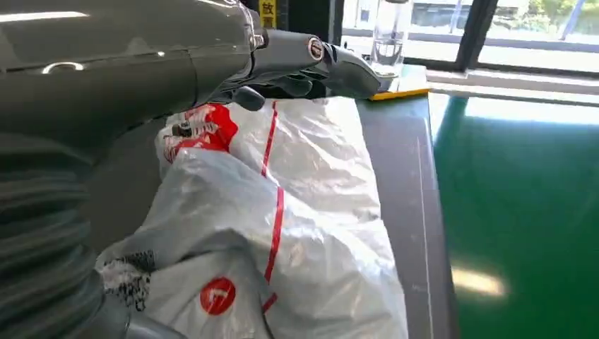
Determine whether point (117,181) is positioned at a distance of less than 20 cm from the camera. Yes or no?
no
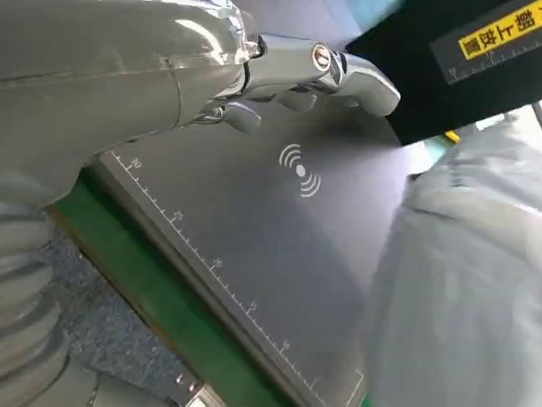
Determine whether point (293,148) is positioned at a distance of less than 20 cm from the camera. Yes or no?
no
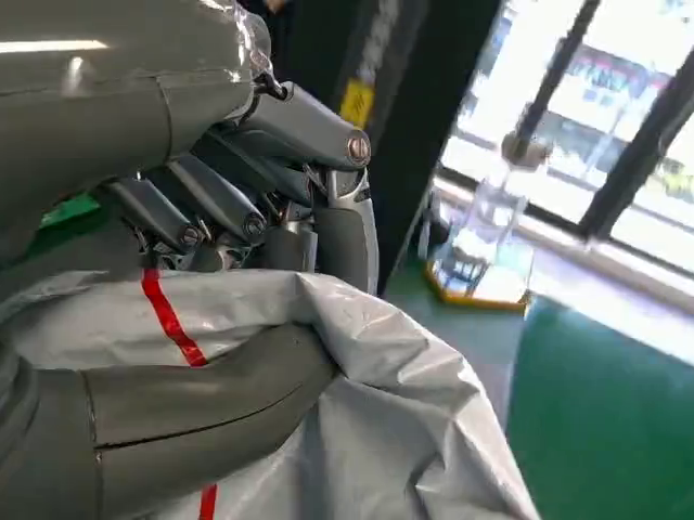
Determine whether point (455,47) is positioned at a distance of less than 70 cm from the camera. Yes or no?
yes
